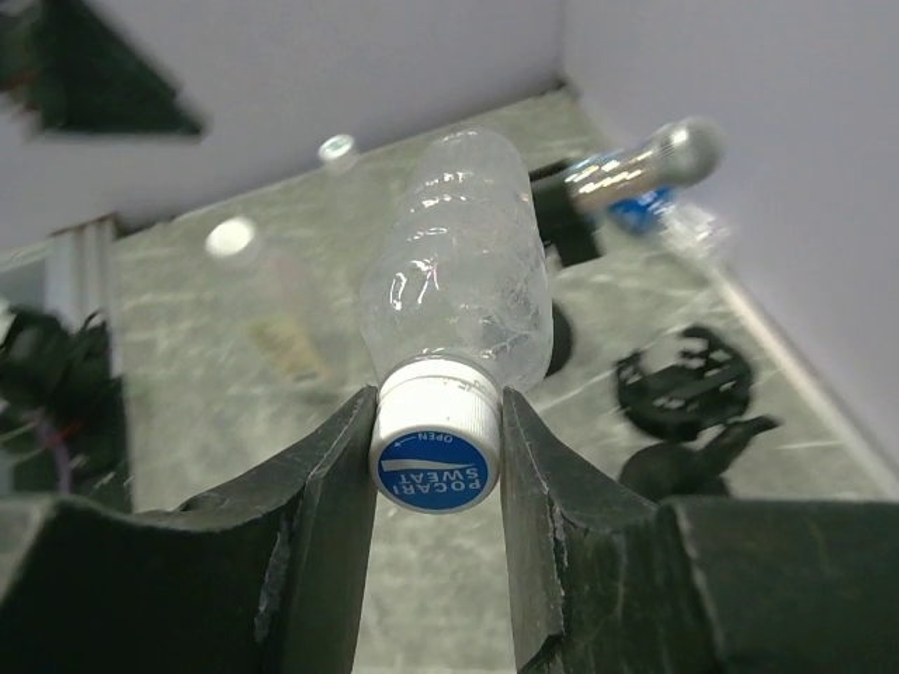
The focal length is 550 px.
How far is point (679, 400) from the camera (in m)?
0.41
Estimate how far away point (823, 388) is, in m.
0.60
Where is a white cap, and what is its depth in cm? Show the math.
Pixel: (436, 435)
Opposite edges: (433, 513), (436, 358)
Size in the image = sqrt((436 - 433)^2 + (513 - 358)^2) = 155 px
Physical size ≈ 3.6 cm
Distance = focal length * physical size / size in the image = 550 * 3.6 / 155 = 12.8 cm
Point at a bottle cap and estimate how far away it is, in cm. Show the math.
Pixel: (339, 153)
Opposite edges: (322, 164), (356, 145)
Size in the image = sqrt((356 - 322)^2 + (164 - 145)^2) = 39 px
Physical size ≈ 3.8 cm
Distance = focal length * physical size / size in the image = 550 * 3.8 / 39 = 53.6 cm
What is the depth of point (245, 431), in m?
0.62
